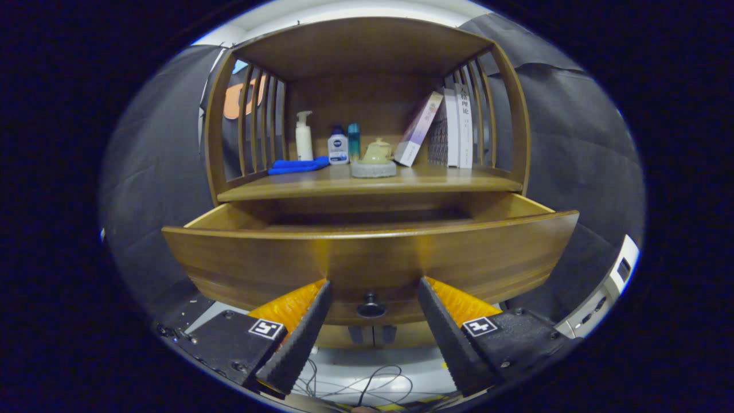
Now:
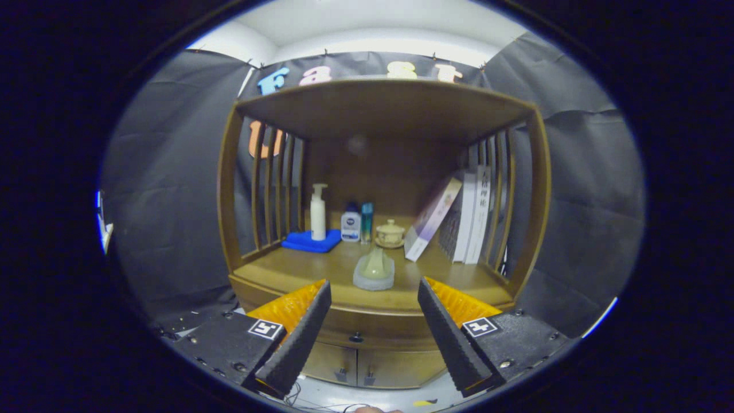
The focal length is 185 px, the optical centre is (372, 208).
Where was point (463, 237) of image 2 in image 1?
[453, 143]
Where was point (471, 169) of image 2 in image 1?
[449, 87]
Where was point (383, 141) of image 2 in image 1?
[362, 75]
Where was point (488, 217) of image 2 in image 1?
[472, 126]
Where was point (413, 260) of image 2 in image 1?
[407, 165]
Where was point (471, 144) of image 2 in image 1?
[446, 75]
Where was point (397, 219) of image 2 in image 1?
[384, 137]
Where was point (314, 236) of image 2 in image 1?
[301, 159]
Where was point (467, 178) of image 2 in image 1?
[446, 92]
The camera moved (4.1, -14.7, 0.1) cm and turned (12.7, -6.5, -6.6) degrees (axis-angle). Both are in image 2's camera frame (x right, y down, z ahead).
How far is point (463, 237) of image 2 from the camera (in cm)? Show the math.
Same point in image 1: (453, 143)
Lens distortion: too large to triangulate
Estimated depth ≈ 38.7 cm
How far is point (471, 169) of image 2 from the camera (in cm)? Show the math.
Same point in image 1: (449, 87)
Lens distortion: too large to triangulate
Estimated depth ≈ 38.0 cm
